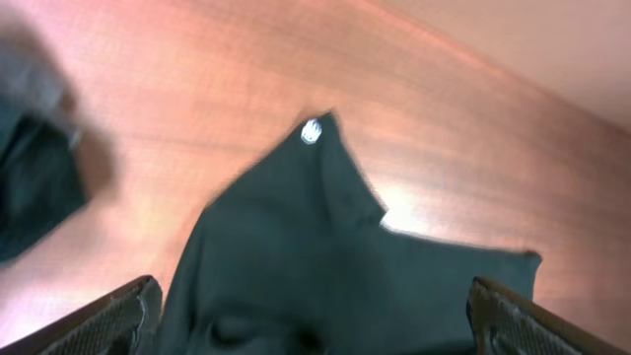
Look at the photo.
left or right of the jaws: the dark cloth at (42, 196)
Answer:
left
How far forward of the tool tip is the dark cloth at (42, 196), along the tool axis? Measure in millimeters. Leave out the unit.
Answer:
105
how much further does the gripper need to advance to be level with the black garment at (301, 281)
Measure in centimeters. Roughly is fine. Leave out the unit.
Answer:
19
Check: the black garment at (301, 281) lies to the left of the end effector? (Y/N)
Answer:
Y
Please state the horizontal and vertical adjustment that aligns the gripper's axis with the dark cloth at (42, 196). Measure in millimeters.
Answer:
left 174 and down 27
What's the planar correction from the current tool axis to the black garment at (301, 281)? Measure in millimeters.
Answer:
left 16 and down 179
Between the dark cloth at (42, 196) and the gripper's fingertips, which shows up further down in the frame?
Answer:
the gripper's fingertips
